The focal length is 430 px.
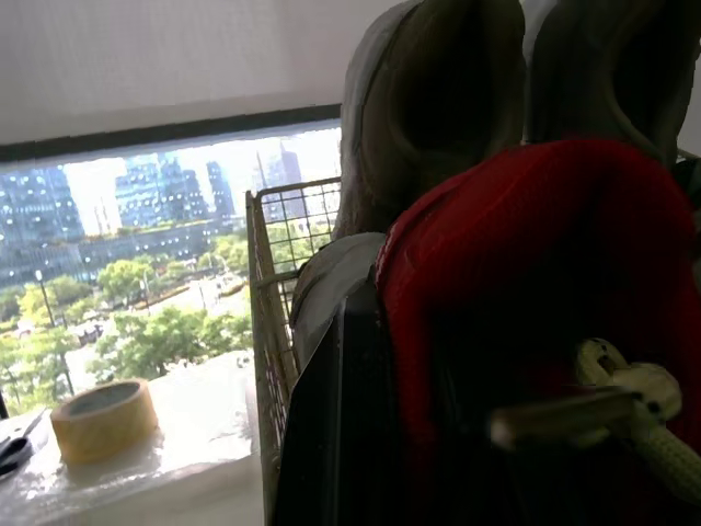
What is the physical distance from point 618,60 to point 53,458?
0.62 meters

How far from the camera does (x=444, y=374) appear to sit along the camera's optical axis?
0.199 ft

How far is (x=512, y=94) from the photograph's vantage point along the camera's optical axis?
17.7cm

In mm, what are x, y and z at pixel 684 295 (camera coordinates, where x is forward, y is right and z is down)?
(68, 53, 5)

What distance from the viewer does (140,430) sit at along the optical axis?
479mm

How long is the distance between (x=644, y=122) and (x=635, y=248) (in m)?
0.18

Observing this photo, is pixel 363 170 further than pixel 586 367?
Yes

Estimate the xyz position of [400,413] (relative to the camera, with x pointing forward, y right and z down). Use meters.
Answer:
(0.059, 0.006, 0.020)

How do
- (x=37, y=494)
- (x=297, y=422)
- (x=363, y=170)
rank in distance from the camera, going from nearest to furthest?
(x=297, y=422)
(x=363, y=170)
(x=37, y=494)

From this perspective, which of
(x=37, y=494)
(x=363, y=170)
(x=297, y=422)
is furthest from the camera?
(x=37, y=494)

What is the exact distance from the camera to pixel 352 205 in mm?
184

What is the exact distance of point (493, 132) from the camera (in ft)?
0.59

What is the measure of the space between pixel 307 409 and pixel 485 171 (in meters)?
0.05

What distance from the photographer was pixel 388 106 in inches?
6.55

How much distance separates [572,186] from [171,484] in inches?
18.05

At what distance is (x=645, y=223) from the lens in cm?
6.7

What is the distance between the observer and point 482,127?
18.2 cm

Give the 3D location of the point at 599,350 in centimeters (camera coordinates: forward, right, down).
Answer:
(6.6, 3.8, 1.3)

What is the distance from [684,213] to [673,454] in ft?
0.12

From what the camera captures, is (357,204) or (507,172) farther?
(357,204)

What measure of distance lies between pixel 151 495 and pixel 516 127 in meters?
0.43

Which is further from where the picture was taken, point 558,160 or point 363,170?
point 363,170

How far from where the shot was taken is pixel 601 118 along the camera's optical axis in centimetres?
18.9
